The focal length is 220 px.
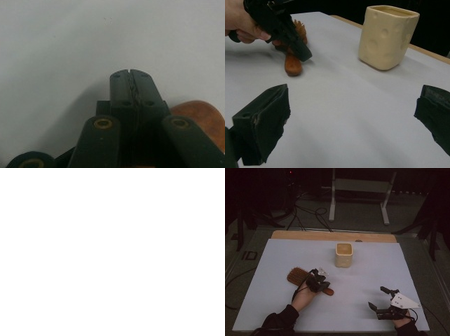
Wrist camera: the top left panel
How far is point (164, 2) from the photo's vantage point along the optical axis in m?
0.147

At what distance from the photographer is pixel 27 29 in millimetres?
131

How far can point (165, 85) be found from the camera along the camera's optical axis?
0.127 m

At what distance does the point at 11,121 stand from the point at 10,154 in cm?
1.6

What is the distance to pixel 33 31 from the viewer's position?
0.429 feet

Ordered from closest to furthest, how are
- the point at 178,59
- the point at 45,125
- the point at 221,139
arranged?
the point at 221,139 → the point at 45,125 → the point at 178,59

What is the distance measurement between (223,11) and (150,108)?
0.113 meters

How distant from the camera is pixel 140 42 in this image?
0.443ft

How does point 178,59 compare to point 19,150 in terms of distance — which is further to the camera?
point 178,59

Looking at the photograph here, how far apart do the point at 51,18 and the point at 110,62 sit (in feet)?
0.154

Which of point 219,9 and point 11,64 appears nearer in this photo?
point 11,64

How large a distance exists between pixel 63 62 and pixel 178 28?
7.6 centimetres

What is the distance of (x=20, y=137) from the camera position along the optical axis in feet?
0.360

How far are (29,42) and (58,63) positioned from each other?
0.022 meters

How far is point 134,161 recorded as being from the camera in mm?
79

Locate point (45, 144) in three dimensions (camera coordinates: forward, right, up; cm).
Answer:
(11.0, -3.4, -3.1)

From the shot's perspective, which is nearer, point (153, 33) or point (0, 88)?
point (0, 88)

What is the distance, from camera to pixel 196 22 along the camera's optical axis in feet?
0.474

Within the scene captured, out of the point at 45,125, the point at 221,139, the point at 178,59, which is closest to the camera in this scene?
the point at 221,139

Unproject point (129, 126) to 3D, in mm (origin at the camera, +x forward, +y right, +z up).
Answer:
(77, 6, -15)

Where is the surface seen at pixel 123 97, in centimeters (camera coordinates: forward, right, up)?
(8.2, 0.4, -0.5)

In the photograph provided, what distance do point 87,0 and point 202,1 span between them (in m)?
0.079

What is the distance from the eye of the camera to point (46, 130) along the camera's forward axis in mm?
112
